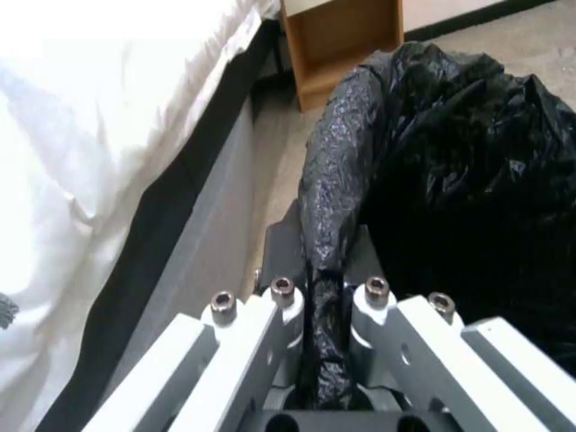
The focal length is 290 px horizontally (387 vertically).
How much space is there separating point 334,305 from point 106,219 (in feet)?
1.032

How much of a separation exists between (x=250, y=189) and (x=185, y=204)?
0.314 m

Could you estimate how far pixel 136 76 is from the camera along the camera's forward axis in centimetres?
36.8

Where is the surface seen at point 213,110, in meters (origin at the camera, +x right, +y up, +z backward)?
(-0.169, 0.180, -0.658)

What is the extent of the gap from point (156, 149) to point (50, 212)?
155mm

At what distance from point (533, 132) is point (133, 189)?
0.401 meters

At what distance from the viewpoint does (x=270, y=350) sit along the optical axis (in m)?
0.081

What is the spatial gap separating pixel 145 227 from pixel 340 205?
396 mm

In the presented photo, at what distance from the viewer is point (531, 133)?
17.2 cm

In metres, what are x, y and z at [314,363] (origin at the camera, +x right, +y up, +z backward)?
(0.008, -0.034, -0.091)

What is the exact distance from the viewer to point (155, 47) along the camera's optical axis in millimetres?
406

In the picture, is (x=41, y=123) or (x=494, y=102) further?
(x=41, y=123)

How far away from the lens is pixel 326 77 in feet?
3.759

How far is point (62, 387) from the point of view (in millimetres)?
258

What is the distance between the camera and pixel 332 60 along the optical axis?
4.014 feet

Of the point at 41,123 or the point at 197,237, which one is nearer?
the point at 41,123

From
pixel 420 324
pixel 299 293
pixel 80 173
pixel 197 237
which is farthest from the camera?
pixel 197 237

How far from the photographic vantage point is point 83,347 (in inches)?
12.55

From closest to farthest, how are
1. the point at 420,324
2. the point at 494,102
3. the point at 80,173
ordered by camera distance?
the point at 420,324, the point at 494,102, the point at 80,173

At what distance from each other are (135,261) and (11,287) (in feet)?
0.649

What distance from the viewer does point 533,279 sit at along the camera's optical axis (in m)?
0.198

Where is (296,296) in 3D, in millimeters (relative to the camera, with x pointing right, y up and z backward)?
(3, -19, -94)

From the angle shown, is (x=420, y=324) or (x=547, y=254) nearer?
(x=420, y=324)
